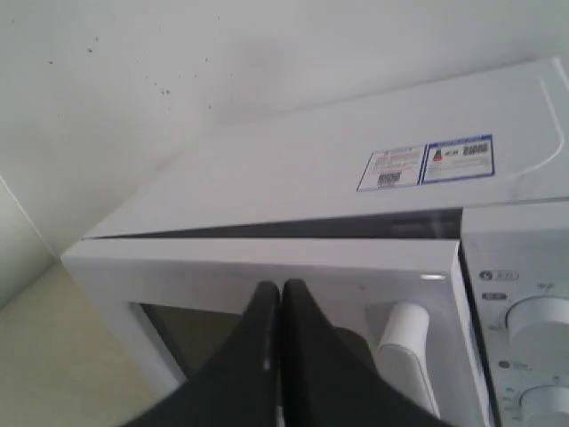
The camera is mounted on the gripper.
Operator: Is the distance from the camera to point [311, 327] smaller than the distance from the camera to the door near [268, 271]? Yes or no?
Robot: yes
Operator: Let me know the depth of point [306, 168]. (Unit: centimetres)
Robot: approximately 40.9cm
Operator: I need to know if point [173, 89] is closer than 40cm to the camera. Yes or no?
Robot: no
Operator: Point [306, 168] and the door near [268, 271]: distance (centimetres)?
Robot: approximately 13.6cm
